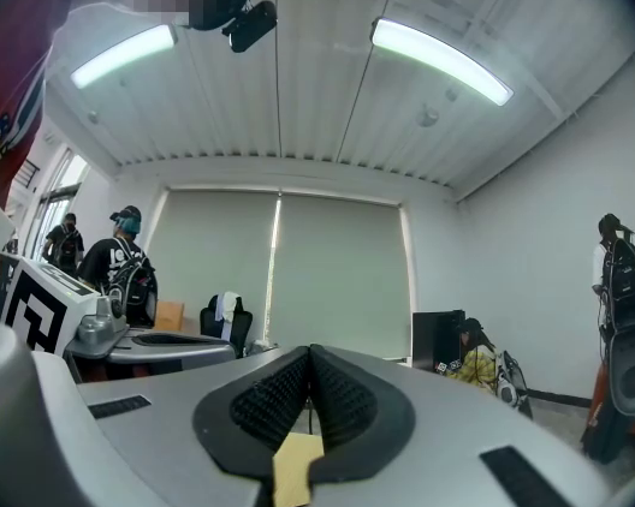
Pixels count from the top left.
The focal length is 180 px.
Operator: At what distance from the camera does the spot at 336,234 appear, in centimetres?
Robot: 240.3
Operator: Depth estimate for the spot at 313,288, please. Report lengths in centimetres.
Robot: 217.9
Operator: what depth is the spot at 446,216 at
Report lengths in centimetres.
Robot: 259.4
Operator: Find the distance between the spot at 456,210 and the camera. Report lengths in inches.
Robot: 104.7
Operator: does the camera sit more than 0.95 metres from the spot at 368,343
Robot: Yes.
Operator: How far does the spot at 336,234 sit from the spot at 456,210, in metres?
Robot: 2.149
